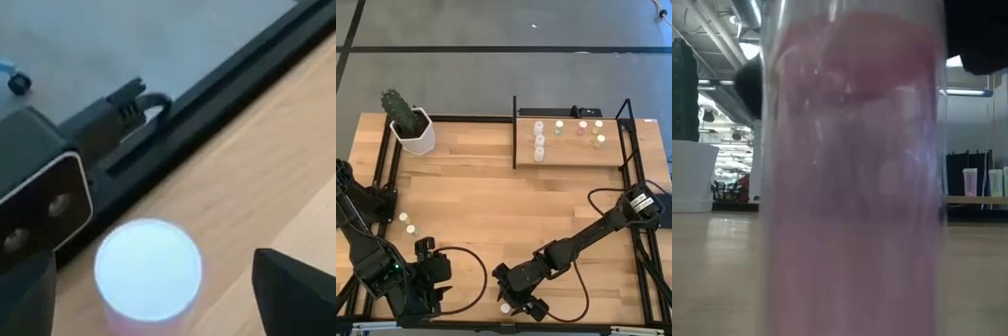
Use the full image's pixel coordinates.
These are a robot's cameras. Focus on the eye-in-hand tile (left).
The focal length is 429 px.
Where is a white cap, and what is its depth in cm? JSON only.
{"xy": [148, 279], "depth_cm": 10.2}
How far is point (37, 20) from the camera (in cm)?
147.1
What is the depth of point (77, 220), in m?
0.157
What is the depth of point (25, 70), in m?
1.357
